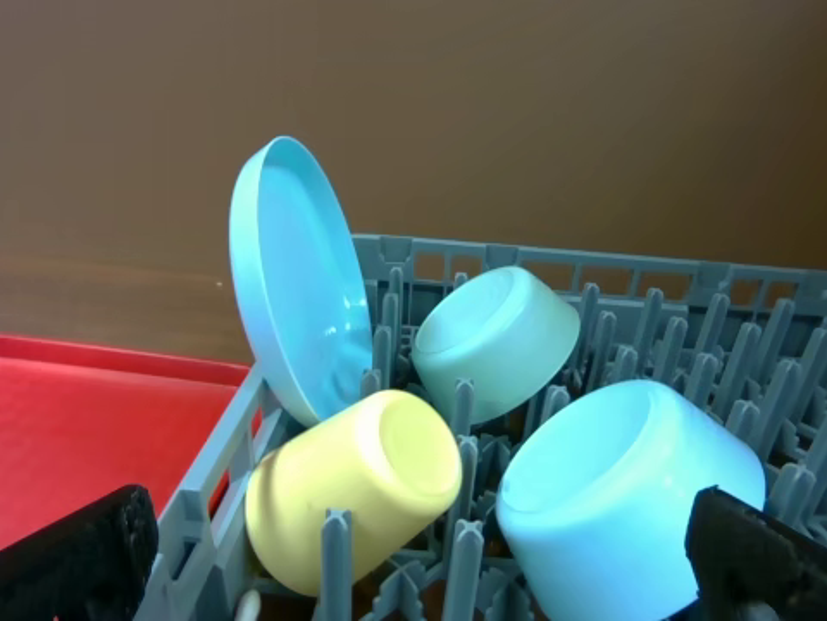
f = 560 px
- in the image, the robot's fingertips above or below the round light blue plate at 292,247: Below.
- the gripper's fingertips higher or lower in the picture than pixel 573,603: Higher.
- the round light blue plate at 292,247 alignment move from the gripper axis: 85 millimeters to the left, then 42 millimeters down.
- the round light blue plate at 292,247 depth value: 359 millimeters.
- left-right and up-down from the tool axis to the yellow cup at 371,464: 21 millimeters to the left, then 76 millimeters down.
